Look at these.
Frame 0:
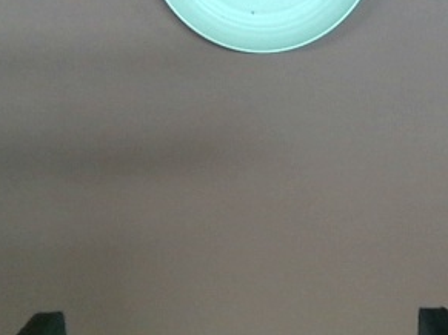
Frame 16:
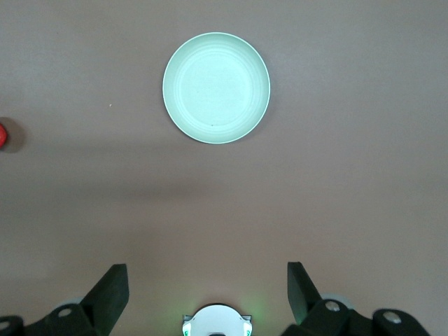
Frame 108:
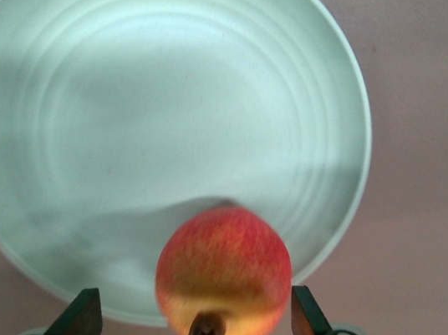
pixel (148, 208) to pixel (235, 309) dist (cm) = 10
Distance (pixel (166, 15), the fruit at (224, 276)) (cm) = 14
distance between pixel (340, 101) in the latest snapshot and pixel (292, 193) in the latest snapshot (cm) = 7
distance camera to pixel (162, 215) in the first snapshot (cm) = 67
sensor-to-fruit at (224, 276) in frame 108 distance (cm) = 15
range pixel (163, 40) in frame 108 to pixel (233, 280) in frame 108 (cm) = 14
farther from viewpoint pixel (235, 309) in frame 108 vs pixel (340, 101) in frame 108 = pixel (340, 101) in frame 108
